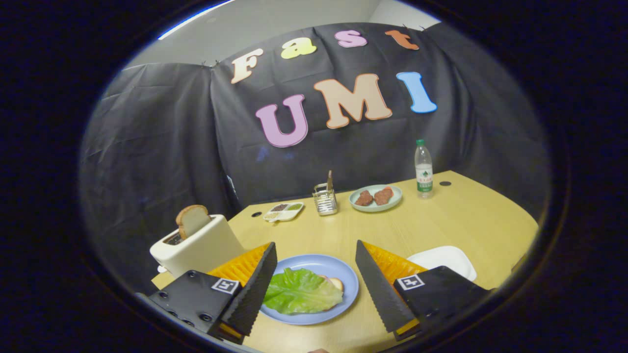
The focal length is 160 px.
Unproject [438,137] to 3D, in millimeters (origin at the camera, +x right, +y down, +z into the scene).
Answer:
(692, -302, 698)

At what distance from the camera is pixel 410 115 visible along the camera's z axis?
0.725 m

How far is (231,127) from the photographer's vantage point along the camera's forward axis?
37.41 inches

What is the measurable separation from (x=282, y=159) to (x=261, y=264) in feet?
2.926

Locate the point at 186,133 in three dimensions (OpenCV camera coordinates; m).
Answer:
(-0.878, -0.380, 0.749)

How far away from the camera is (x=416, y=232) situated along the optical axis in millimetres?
358

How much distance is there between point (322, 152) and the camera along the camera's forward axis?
89.0cm

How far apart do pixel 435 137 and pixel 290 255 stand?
96.7 cm

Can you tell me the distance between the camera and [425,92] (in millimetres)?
651

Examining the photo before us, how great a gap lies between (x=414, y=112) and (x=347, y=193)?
66.4 centimetres

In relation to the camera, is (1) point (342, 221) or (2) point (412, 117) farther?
(2) point (412, 117)

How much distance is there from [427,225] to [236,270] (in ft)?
1.538

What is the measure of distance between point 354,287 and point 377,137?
0.811m

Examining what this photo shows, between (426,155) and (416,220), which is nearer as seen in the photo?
(416,220)

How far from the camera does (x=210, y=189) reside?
0.894 metres

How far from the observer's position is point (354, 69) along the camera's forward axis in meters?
0.705

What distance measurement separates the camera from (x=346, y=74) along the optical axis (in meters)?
0.726

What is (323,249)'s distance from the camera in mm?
394

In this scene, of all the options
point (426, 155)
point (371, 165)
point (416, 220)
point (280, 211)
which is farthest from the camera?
point (371, 165)

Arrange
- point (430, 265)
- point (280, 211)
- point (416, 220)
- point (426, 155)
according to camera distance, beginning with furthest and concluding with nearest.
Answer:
point (280, 211) > point (426, 155) > point (416, 220) > point (430, 265)

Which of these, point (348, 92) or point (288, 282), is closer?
point (288, 282)

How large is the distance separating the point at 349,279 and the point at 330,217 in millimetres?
332

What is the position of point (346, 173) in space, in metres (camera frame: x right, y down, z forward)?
(0.159, -0.058, 0.897)
